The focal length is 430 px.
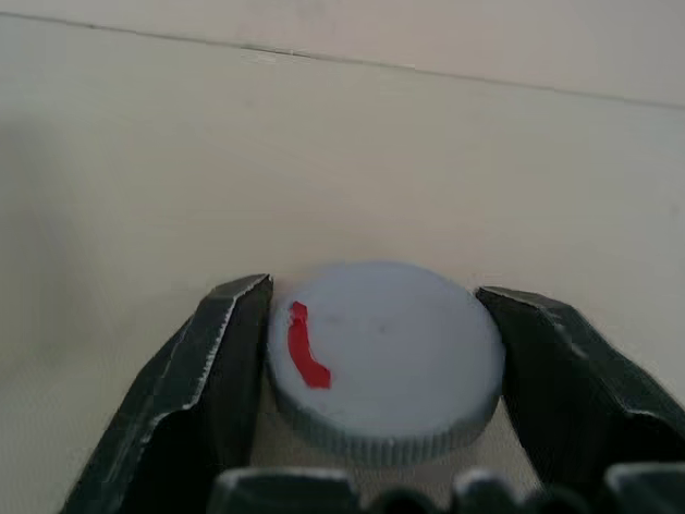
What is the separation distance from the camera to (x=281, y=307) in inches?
3.47

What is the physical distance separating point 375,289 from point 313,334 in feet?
0.062

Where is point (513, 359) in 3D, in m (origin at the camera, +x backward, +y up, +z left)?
(-0.082, -0.020, -0.033)

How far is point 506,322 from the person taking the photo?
0.086 meters

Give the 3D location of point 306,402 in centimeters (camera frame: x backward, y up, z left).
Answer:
(-7.2, -2.4, 0.6)

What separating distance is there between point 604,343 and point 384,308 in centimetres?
4.0

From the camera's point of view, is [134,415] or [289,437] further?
[289,437]

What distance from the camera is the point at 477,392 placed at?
0.250 ft

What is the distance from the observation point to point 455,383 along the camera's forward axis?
7.7cm

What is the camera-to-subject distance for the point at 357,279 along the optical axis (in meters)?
0.097

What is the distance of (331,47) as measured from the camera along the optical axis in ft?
0.681

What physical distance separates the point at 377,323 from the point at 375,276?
1.5 centimetres

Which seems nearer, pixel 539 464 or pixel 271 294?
pixel 539 464

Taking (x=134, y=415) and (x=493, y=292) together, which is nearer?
(x=134, y=415)

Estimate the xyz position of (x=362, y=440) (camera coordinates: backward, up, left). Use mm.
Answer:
(-69, -30, -3)

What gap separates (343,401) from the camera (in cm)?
7.2

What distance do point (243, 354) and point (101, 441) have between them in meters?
0.026

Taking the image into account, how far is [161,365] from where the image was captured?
6.3cm

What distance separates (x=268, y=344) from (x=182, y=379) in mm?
25

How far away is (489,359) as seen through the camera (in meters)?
0.081

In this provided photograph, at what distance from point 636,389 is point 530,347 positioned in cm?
1.8
